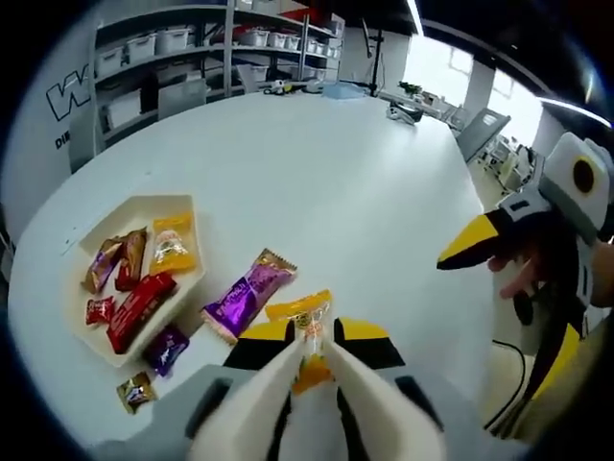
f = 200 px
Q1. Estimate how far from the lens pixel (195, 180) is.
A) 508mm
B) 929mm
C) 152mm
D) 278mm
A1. D) 278mm

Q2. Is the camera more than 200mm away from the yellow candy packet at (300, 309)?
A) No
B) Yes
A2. A) No

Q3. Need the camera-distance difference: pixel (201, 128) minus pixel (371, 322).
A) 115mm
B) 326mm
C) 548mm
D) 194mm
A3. B) 326mm

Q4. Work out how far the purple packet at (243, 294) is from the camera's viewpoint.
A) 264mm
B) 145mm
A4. B) 145mm

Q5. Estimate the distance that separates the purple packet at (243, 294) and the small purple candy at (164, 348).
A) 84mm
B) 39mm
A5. A) 84mm

